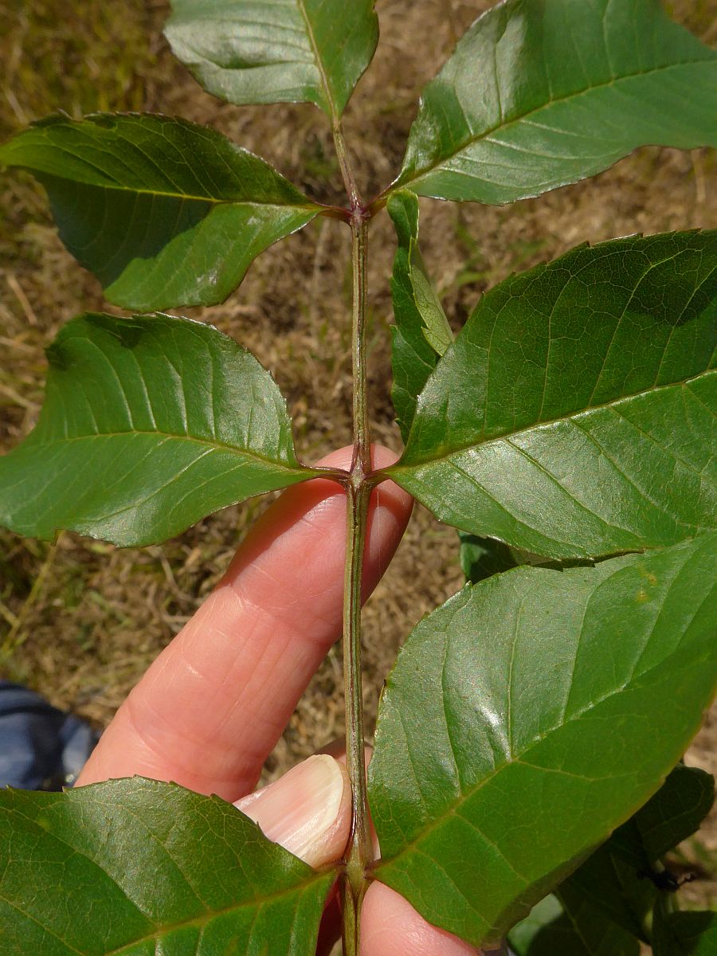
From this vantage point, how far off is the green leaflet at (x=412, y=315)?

about 0.153 m

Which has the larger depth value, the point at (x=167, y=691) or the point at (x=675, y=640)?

the point at (x=167, y=691)

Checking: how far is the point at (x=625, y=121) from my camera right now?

about 0.155 m

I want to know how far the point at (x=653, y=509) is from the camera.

about 0.140 m

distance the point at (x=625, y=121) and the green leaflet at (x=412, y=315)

about 0.040 m

